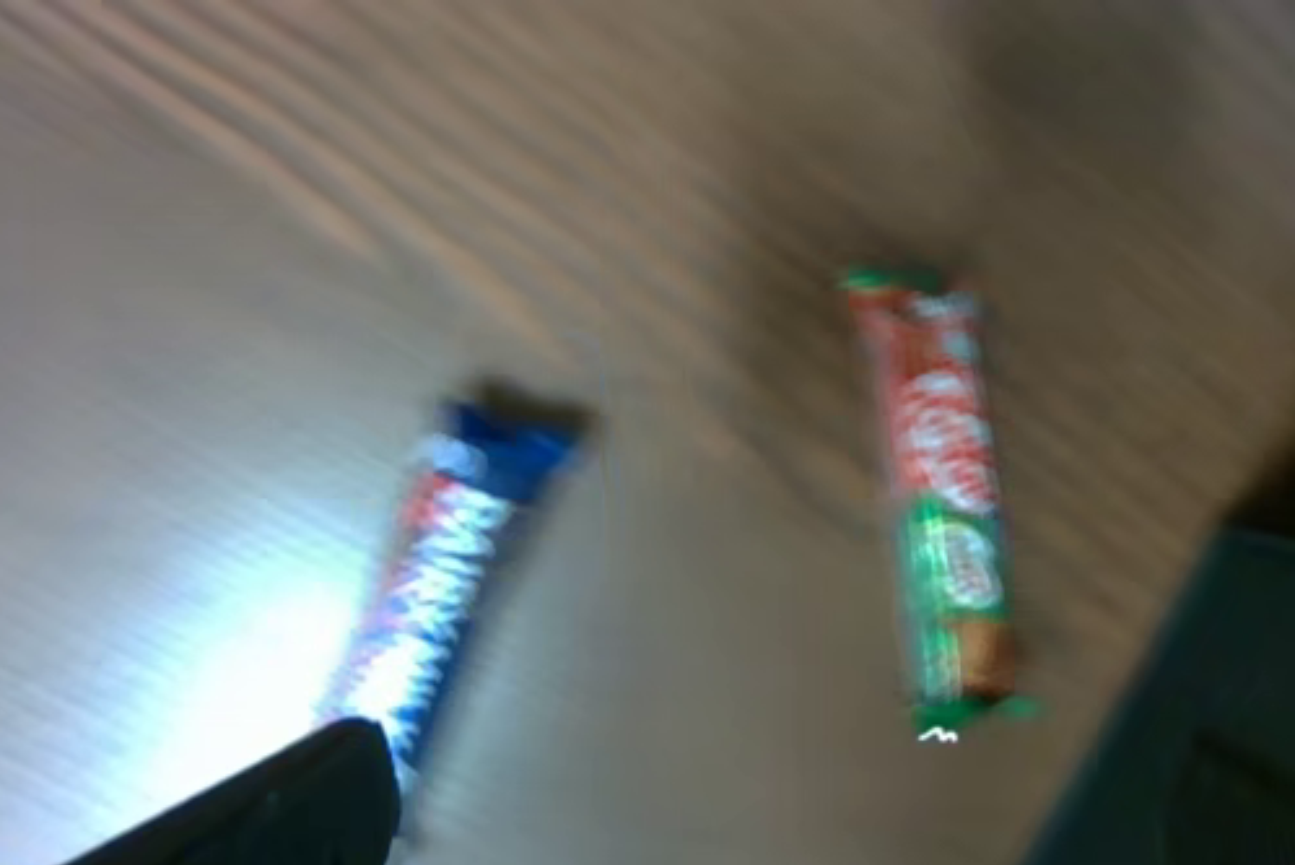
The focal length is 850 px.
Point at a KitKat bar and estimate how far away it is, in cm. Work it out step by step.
Pixel: (912, 307)
Endpoints: (907, 272), (978, 713)
Size in the image = sqrt((978 - 907)^2 + (713 - 272)^2) = 447 px
Physical size: about 13.5 cm
Distance = focal length * physical size / size in the image = 850 * 13.5 / 447 = 25.7 cm
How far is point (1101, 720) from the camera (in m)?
0.283
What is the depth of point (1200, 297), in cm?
27.5
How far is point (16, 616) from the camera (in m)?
0.225
